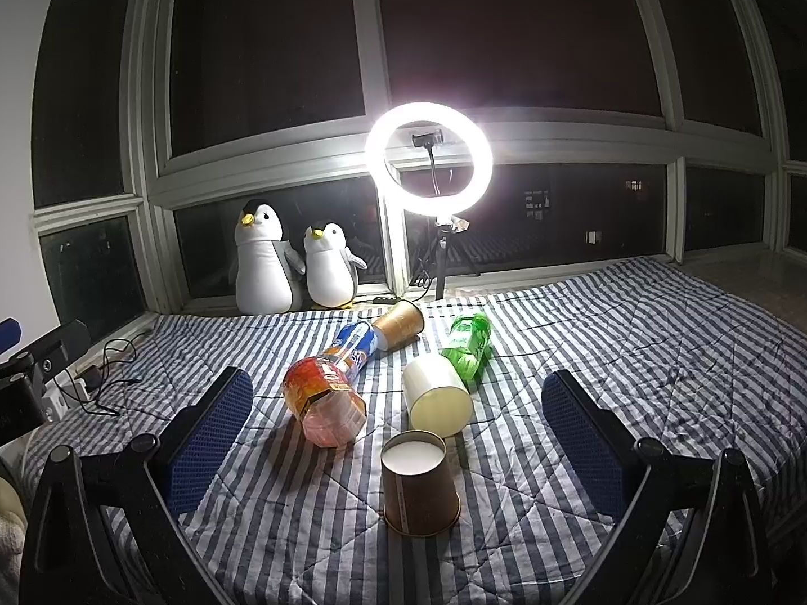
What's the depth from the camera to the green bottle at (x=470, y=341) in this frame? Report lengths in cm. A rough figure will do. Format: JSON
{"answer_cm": 48}

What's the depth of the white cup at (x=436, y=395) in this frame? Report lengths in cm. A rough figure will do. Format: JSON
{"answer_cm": 36}

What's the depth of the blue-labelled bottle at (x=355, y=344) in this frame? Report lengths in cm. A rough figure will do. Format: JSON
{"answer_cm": 51}

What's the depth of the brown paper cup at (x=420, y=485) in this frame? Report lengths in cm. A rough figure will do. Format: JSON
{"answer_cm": 23}

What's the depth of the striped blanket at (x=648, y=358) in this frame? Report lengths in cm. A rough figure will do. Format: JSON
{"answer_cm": 43}

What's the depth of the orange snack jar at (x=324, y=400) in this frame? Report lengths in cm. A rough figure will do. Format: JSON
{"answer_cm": 35}

